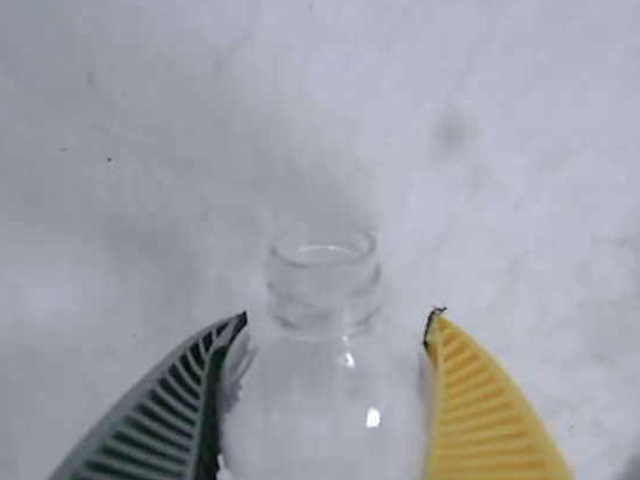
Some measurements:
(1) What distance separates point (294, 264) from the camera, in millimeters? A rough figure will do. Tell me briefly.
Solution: About 157 millimetres from the camera.
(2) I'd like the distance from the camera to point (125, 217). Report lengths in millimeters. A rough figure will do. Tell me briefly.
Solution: Roughly 141 millimetres.
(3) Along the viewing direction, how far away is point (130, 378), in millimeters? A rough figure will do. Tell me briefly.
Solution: 146 millimetres or so.
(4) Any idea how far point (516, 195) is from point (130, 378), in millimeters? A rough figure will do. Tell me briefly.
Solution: Best guess: 118 millimetres.
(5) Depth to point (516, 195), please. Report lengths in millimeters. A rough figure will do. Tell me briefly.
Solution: About 148 millimetres.
